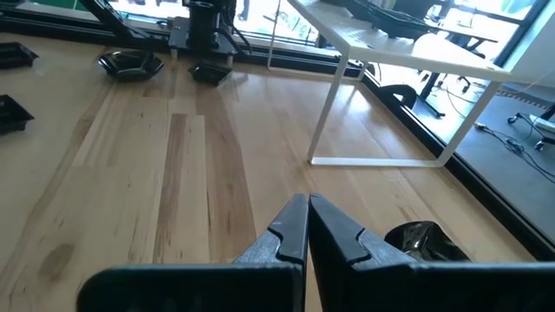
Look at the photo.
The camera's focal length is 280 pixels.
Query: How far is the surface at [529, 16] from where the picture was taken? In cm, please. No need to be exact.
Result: 389 centimetres
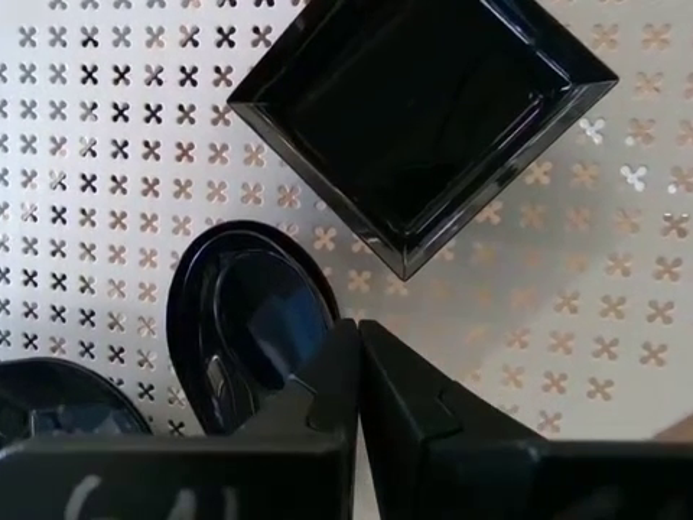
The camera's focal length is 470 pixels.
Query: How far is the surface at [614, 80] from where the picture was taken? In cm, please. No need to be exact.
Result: 10 centimetres
